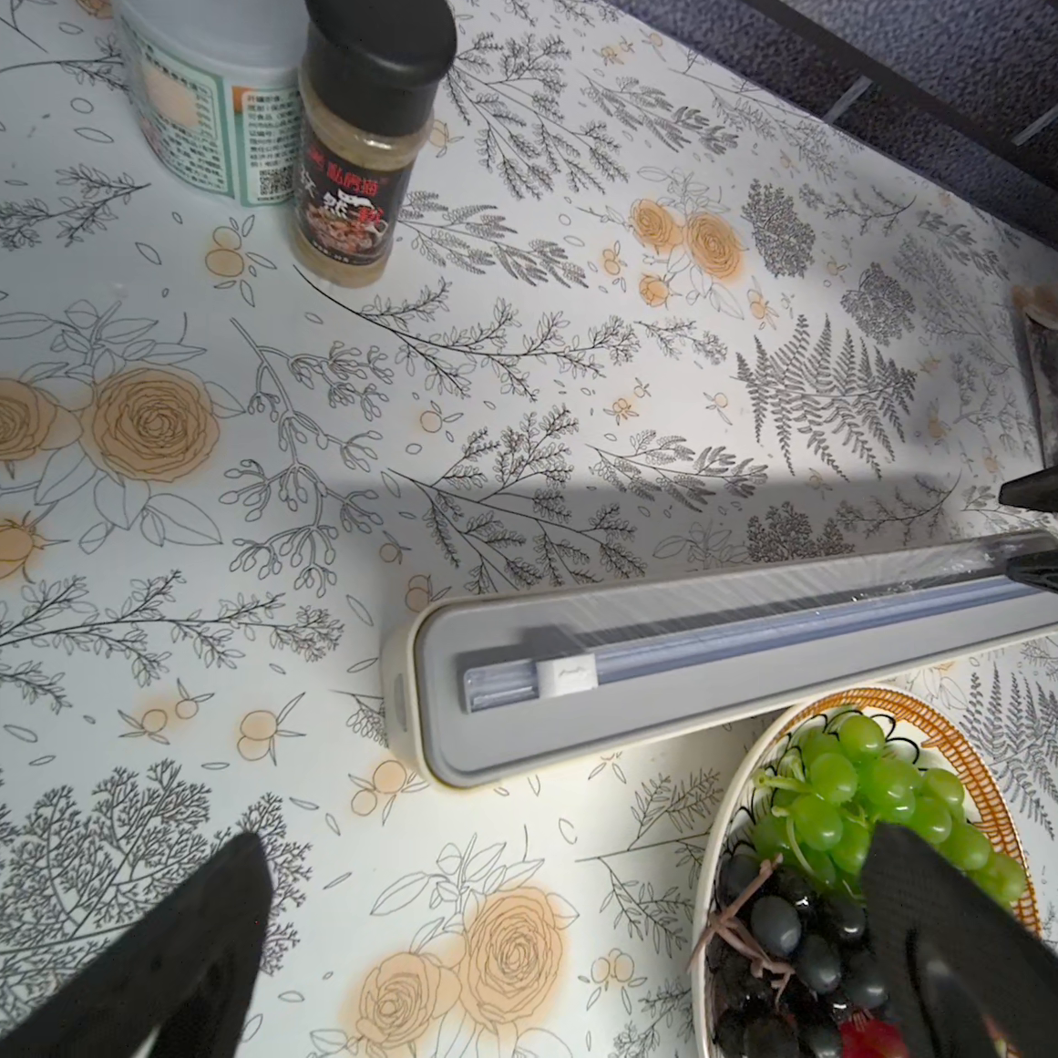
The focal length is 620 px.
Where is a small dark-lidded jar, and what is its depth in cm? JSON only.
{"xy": [382, 38], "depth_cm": 16.2}
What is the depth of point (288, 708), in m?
0.21
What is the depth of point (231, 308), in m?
0.23
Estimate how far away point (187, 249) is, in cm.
23.0
